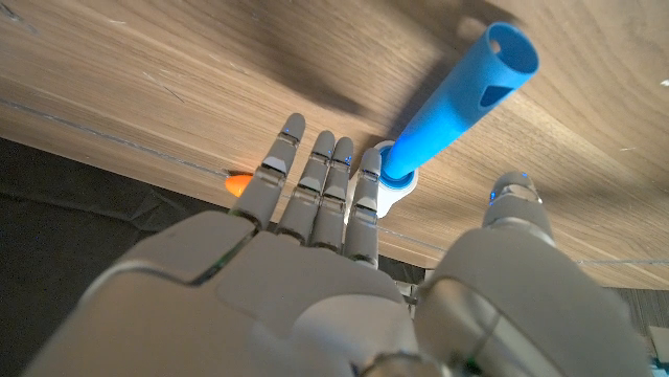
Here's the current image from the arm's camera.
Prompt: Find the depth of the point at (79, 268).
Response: Around 48.2 cm.

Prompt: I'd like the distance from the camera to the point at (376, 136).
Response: Somewhere near 21.9 cm.

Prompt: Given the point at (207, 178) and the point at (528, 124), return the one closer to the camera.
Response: The point at (528, 124) is closer to the camera.

